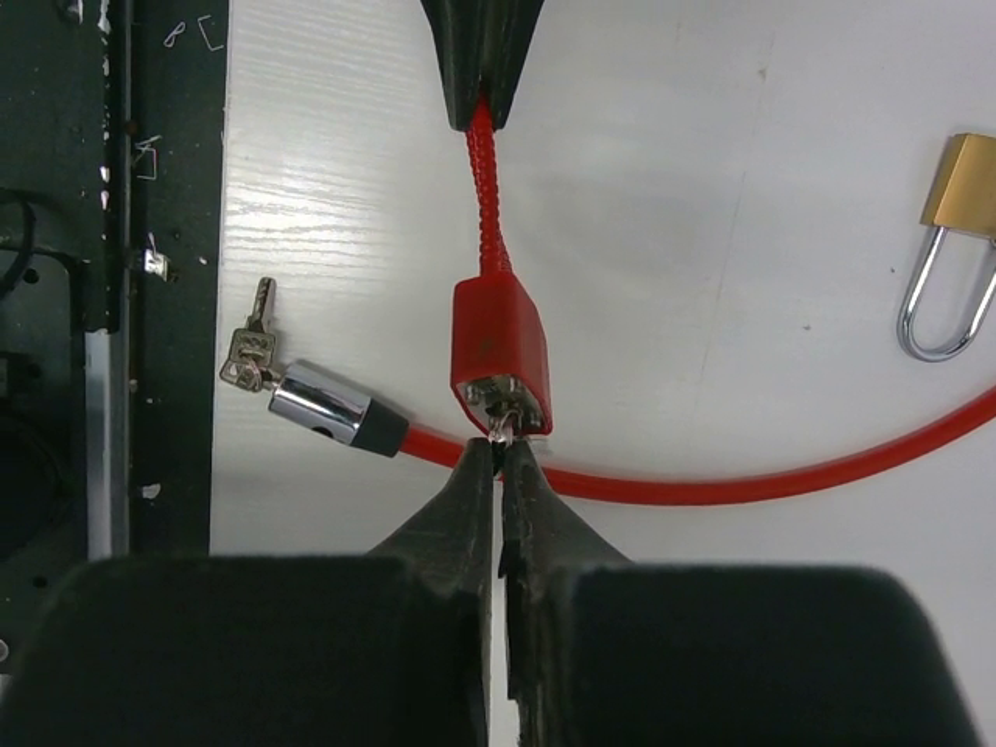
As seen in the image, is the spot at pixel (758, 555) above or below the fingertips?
Below

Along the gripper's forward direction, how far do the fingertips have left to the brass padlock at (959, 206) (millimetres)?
183 millimetres

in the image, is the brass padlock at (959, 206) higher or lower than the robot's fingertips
Higher

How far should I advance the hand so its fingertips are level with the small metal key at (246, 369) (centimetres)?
8.9 centimetres

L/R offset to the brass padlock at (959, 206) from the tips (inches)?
Right 9.1 inches

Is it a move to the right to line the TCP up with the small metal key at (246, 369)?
No

